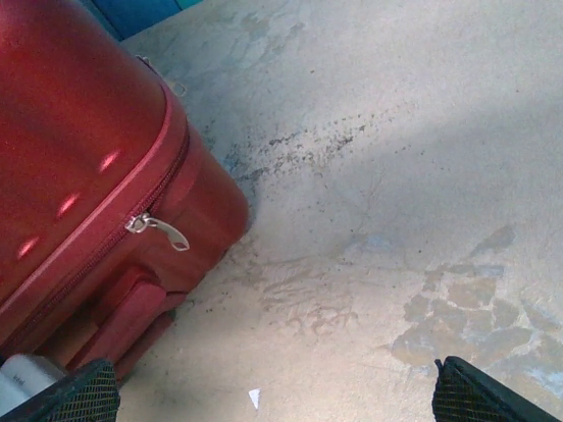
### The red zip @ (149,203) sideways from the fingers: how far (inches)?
2.8 inches left

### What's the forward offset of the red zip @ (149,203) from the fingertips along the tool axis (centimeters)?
14.1 centimeters

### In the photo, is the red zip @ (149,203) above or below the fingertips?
above

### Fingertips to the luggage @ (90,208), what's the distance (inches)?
6.1 inches

